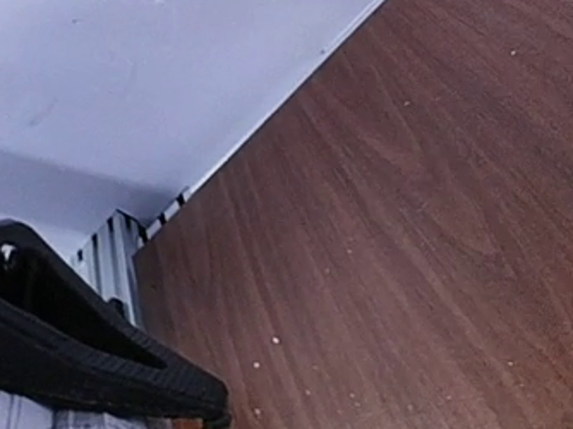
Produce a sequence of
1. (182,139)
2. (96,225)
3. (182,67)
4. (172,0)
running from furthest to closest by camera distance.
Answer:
1. (96,225)
2. (182,139)
3. (182,67)
4. (172,0)

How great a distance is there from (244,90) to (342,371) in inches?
12.62

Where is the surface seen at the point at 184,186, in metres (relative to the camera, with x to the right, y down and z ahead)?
(-0.112, -0.031, 0.631)

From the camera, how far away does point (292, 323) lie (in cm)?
39.5

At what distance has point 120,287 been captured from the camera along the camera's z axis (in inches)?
21.94

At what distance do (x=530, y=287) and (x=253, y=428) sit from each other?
201 millimetres

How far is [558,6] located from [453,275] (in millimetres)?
197

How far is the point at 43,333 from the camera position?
4.13 inches

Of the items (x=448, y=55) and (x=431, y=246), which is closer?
(x=431, y=246)

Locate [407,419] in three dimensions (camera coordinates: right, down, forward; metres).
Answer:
(0.069, 0.113, 0.307)

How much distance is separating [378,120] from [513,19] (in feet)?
0.41

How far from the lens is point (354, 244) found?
0.39 m

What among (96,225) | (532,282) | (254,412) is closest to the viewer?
(532,282)

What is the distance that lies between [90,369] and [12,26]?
45.3cm

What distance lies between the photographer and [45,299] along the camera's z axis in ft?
0.46

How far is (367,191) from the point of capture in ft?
1.32

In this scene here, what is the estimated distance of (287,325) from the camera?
397 mm

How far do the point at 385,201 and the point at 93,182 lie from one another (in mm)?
342

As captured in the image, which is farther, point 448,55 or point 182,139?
point 182,139

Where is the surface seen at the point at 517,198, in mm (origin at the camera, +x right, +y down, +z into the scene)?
(134, -9, 321)

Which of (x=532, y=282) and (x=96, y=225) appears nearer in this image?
(x=532, y=282)

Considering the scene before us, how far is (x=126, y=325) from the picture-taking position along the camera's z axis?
0.443 feet

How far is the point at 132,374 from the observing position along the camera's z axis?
4.40 inches
